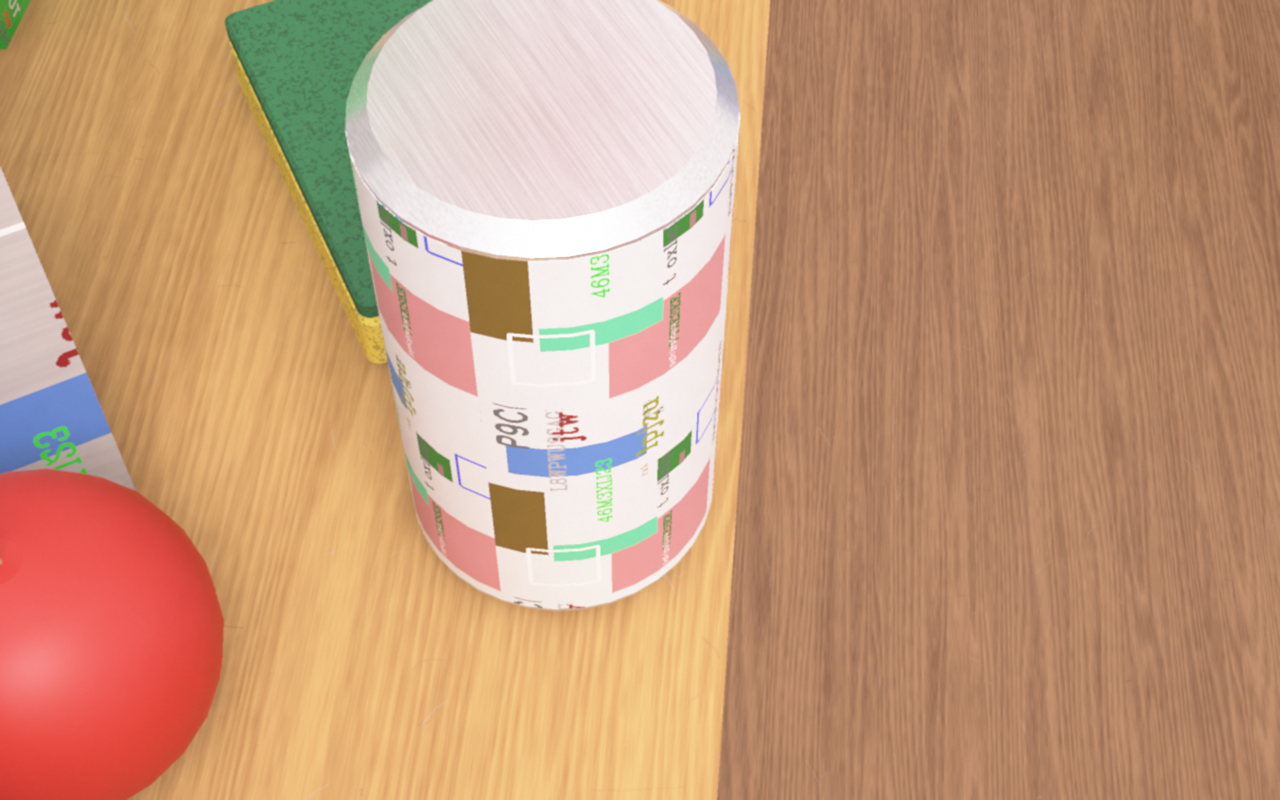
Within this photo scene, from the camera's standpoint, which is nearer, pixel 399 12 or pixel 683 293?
pixel 683 293

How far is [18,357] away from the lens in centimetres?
34.2

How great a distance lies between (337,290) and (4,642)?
139 millimetres

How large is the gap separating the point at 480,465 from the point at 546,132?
0.072m

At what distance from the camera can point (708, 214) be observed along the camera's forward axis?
0.952 feet

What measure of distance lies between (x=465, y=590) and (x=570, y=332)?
10.2cm

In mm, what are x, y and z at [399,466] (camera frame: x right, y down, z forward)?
(-54, 15, 394)

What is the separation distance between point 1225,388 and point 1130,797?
388 millimetres

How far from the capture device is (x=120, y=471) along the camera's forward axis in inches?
15.03

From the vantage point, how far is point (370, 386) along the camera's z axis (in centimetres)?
40.7

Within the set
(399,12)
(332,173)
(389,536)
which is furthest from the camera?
(399,12)

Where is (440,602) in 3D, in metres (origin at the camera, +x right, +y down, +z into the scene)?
(-0.042, 0.043, 0.374)

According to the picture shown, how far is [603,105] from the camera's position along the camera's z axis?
0.290m

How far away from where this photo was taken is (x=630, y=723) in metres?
0.358

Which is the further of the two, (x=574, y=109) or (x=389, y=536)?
(x=389, y=536)

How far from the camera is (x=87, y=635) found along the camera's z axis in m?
0.306

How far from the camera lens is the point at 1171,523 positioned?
139.6 cm

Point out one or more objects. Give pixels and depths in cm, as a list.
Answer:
- can [551, 282]: 28.1 cm
